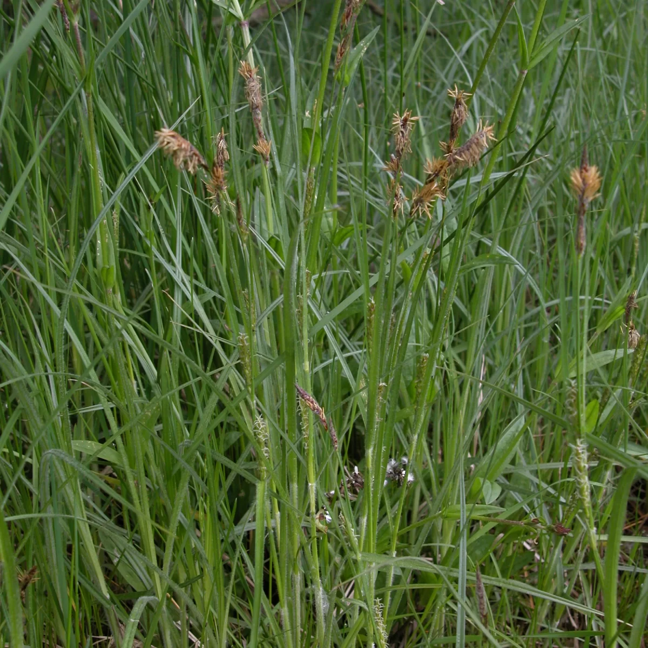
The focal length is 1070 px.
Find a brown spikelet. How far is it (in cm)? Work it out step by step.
Pixel: (584, 194)
Opposite edges: (580, 255), (586, 146)
Size in the image = sqrt((586 - 580)^2 + (255 - 146)^2) = 109 px
Physical size: about 3.2 cm
Depth = focal length * physical size / size in the image = 1070 * 3.2 / 109 = 31.4 cm
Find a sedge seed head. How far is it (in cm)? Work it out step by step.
Pixel: (457, 113)
Opposite edges: (453, 145), (460, 90)
Size in the image = sqrt((460 - 453)^2 + (145 - 90)^2) = 55 px
Physical size: about 1.9 cm
Depth = focal length * physical size / size in the image = 1070 * 1.9 / 55 = 37.0 cm
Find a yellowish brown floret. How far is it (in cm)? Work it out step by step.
Pixel: (180, 150)
Opposite edges: (156, 130), (207, 168)
Size in the image = sqrt((207 - 156)^2 + (168 - 130)^2) = 64 px
Physical size: about 1.9 cm
Depth = focal length * physical size / size in the image = 1070 * 1.9 / 64 = 31.8 cm
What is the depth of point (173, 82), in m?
0.548
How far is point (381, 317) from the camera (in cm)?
37.8
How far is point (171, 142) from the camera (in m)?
0.313
